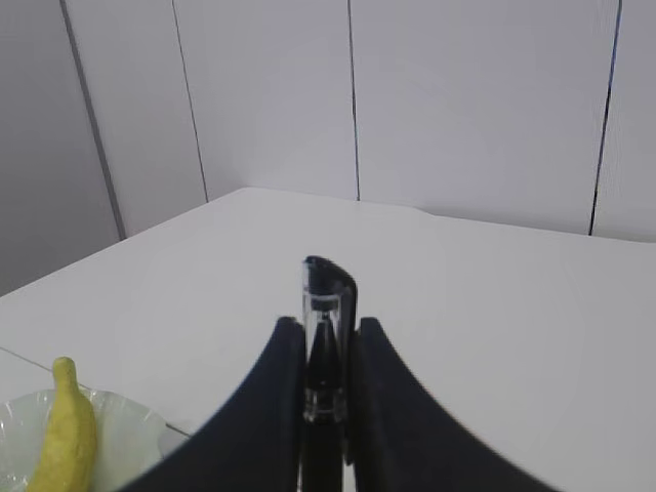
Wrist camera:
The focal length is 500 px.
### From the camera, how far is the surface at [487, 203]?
33.8 in

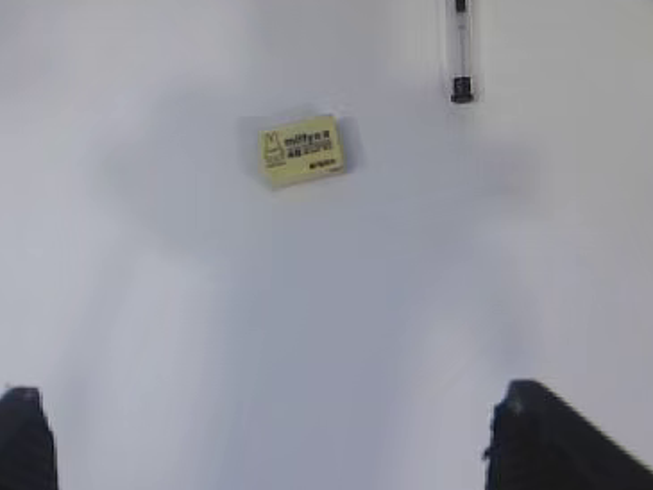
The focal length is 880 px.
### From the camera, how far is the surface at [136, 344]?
13.4 in

